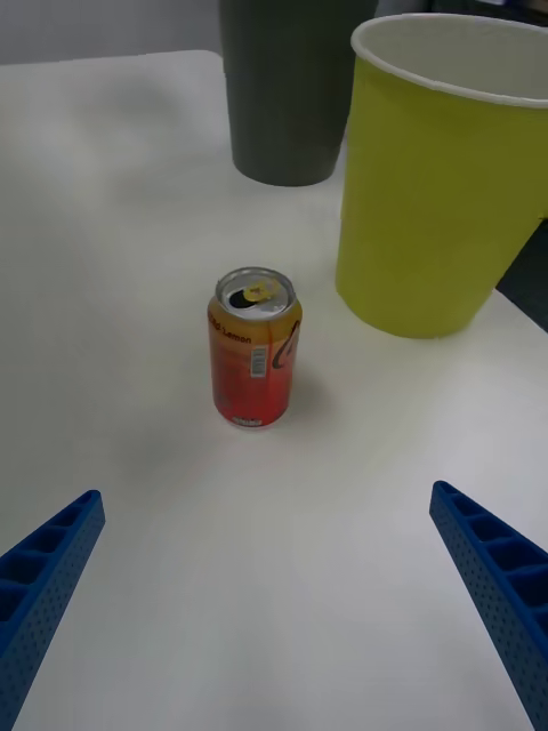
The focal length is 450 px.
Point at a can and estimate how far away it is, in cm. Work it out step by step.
Location: (254, 326)
Edges: (210, 347), (296, 347)
Size in pixels = 296 − 210 = 86 px
True size ≈ 6.1 cm
Depth = focal length × true size / size in pixels = 450 × 6.1 / 86 = 31.9 cm
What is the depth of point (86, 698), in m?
0.248
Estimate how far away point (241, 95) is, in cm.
58.6
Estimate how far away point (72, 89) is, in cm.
83.4
